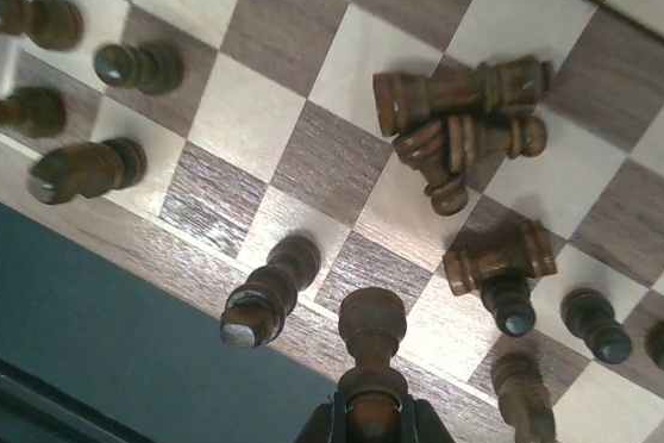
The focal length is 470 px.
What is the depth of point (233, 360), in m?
0.203
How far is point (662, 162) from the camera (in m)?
0.134
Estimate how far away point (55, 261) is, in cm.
20.1
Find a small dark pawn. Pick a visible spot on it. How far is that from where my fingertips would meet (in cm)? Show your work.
Where the fingertips would meet: pixel (371, 424), depth ≈ 9.6 cm
Small dark pawn: pixel (150, 69), depth ≈ 13.2 cm
Forward = object depth − fingertip depth = 13.2 − 9.6 = 3.6 cm
Right of the fingertips ≈ -6.2 cm
Down from the fingertips ≈ -8.8 cm
Distance = √(forward² + right² + down²) = √(3.6² + (-6.2)² + (-8.8)²) = 11.4 cm
